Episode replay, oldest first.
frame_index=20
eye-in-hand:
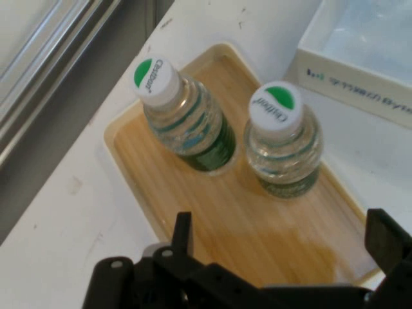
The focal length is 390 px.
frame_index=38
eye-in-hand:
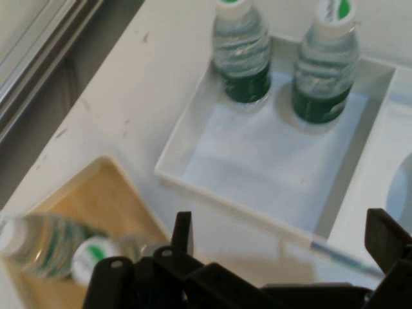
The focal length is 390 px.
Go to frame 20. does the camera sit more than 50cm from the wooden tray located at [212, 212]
nope
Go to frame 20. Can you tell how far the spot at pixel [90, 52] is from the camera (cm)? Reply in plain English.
About 63.6cm from the camera.
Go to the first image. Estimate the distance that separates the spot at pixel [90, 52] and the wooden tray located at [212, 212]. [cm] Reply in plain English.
It comes to 36.9cm.
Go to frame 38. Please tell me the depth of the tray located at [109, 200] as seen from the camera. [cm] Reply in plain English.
Maybe 50.7cm.
